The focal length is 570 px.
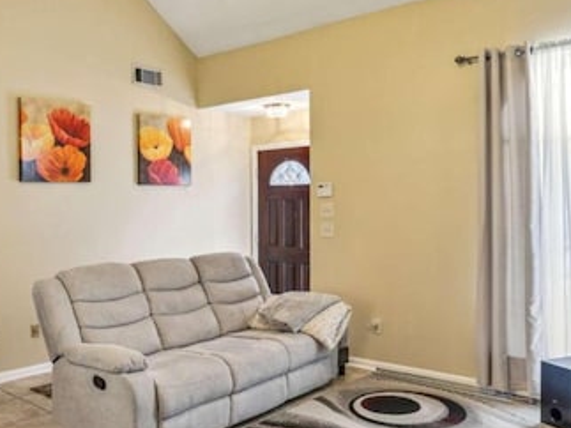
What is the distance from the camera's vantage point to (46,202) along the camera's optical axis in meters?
4.40

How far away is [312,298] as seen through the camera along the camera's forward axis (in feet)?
13.7

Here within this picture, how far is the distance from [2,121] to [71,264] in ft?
4.22

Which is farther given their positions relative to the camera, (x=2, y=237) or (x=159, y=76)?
(x=159, y=76)

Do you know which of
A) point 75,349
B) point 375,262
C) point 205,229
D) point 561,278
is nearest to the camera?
point 75,349

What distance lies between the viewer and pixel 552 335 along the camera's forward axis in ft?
13.2

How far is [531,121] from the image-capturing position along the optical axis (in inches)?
161

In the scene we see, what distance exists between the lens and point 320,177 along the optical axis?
5.03m

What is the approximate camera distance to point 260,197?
6489 millimetres

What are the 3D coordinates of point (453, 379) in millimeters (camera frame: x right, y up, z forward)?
(1190, -1205, 4377)

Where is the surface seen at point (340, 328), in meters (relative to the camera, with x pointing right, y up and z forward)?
(0.37, -0.81, 4.14)

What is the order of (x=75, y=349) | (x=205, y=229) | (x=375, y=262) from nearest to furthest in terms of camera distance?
(x=75, y=349)
(x=375, y=262)
(x=205, y=229)

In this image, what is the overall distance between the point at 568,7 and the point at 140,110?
11.1 feet

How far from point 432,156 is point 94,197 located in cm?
276

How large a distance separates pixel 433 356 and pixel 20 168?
11.4 ft

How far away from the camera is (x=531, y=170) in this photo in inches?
161

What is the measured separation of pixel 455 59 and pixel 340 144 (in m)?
1.08

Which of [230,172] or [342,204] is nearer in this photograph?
[342,204]

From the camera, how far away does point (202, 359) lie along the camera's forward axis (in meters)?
3.19

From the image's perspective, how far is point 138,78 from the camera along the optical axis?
204 inches

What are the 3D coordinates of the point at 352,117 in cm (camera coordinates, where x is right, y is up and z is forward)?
(53, 79, 486)

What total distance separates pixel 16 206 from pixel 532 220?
3.70m
